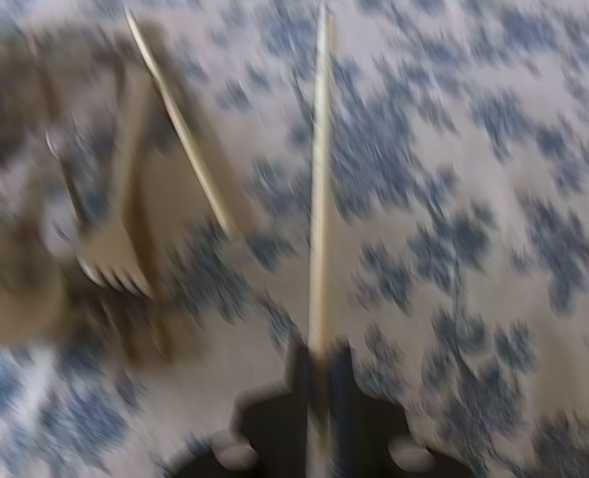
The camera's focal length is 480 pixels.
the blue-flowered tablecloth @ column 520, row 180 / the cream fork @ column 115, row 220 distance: 18.9 centimetres.
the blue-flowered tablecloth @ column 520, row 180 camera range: 21.8 centimetres.
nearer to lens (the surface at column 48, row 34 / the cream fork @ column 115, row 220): The cream fork @ column 115, row 220.
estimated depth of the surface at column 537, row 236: 19.9 centimetres.
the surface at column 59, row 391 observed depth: 15.6 centimetres.
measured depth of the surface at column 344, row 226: 20.0 centimetres.
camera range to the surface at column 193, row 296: 18.0 centimetres.
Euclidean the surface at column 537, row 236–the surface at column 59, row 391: 20.9 centimetres.
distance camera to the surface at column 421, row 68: 26.5 centimetres.
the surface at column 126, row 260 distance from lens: 18.1 centimetres.
